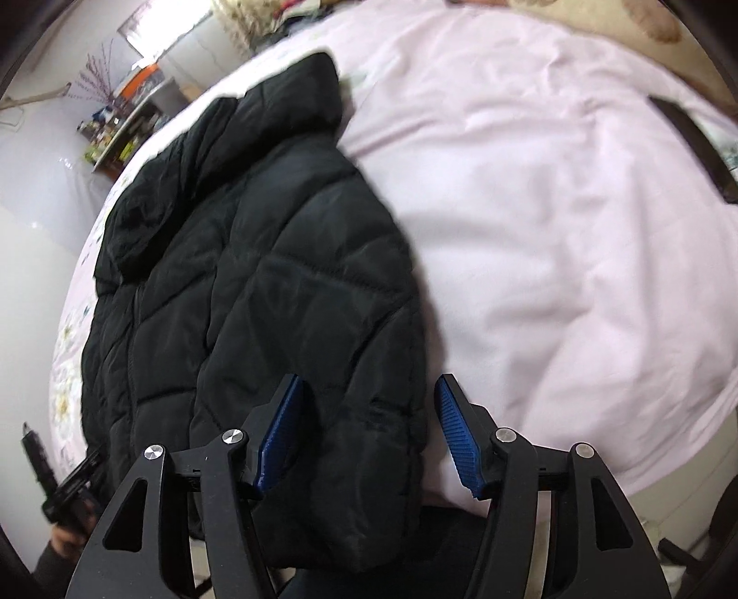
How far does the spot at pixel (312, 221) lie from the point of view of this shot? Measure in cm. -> 13.7
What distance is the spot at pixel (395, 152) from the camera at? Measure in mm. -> 182
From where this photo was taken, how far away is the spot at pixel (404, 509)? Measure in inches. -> 3.2
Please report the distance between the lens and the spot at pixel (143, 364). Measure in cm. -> 16.5
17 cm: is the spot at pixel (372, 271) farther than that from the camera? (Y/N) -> N
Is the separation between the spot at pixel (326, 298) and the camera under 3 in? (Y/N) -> N
